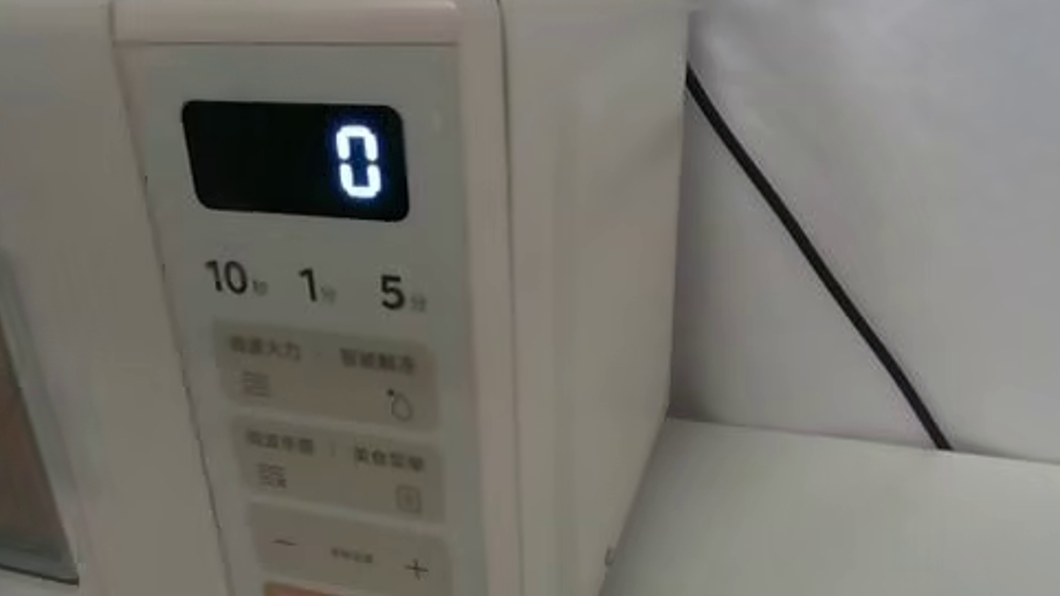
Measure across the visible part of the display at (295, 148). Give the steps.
Actual size ≈ 2.3 cm
Opposite edges: (293, 214), (298, 104)
Size in the image = √((298 − 293)² + (214 − 104)²) = 110 px
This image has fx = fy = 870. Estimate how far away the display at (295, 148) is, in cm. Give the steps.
Distance from the camera = focal length × actual size ÷ size in the image = 870 × 2.3 ÷ 110 = 18.2 cm
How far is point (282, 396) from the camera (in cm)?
21.1
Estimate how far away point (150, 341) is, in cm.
21.7
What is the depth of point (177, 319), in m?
0.211
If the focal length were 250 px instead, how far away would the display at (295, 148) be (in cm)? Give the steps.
Distance from the camera = focal length × actual size ÷ size in the image = 250 × 2.3 ÷ 110 = 5.2 cm
